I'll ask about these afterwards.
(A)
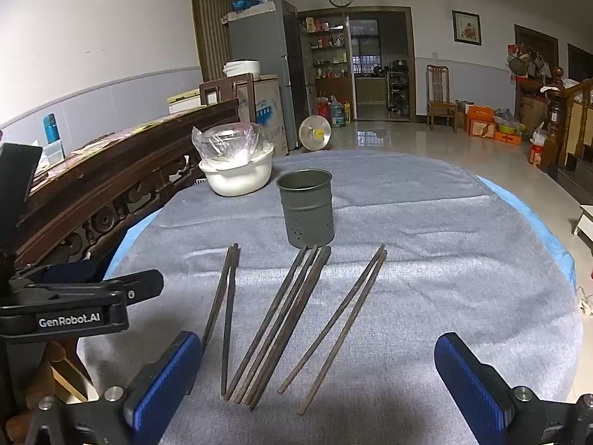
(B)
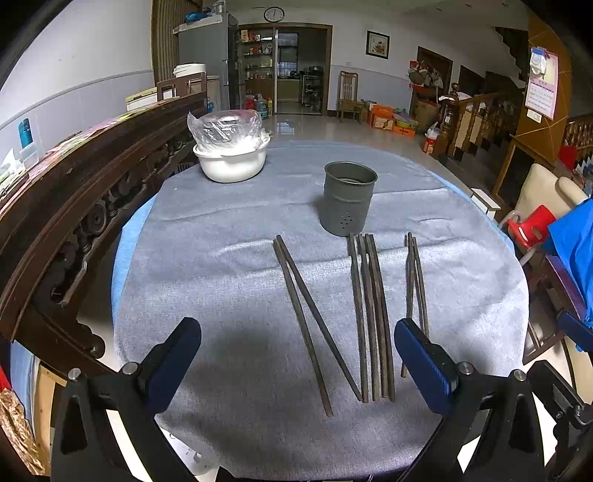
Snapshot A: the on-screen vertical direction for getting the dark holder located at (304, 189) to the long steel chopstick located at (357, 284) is down
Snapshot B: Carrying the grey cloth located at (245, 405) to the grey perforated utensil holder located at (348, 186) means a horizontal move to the right in the frame.
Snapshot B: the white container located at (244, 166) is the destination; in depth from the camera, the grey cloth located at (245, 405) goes farther
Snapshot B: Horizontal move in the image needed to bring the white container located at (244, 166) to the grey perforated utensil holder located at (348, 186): right.
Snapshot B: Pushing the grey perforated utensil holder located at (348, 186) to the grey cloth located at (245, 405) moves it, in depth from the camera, closer
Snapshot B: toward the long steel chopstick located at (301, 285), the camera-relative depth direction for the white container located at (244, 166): closer
